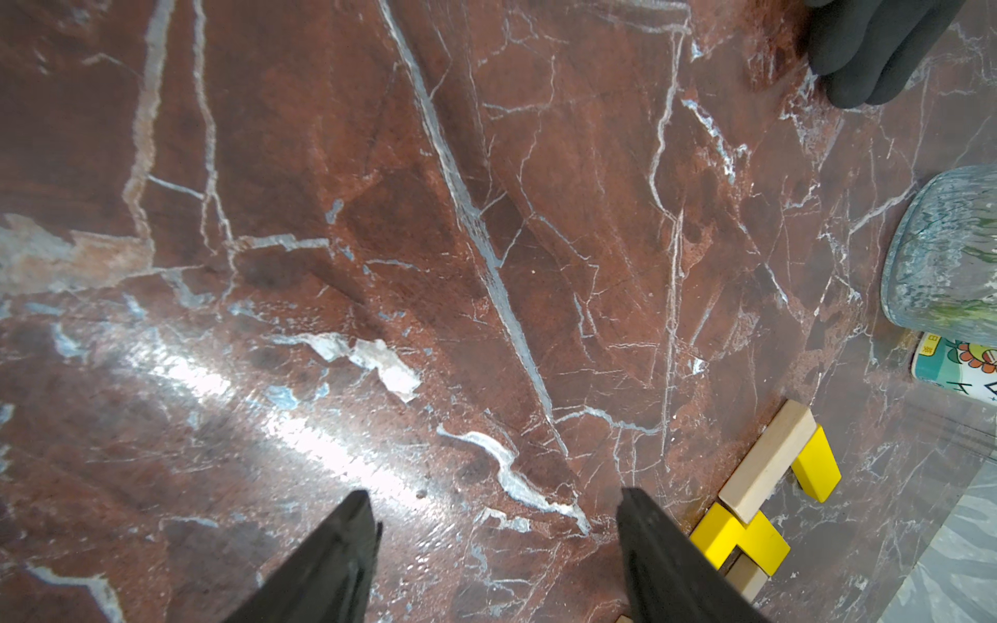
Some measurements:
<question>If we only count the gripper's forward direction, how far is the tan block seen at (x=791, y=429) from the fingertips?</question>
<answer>approx. 12.8 centimeters</answer>
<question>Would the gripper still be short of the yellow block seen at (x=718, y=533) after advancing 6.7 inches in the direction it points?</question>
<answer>nope</answer>
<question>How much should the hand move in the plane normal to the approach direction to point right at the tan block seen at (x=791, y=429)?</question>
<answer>21.6 centimeters right, 10.0 centimeters down</answer>
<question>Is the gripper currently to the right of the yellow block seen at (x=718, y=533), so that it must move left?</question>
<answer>nope</answer>
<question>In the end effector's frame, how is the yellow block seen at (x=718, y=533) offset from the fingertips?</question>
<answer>15.9 centimeters right, 15.9 centimeters down, 9.3 centimeters forward</answer>
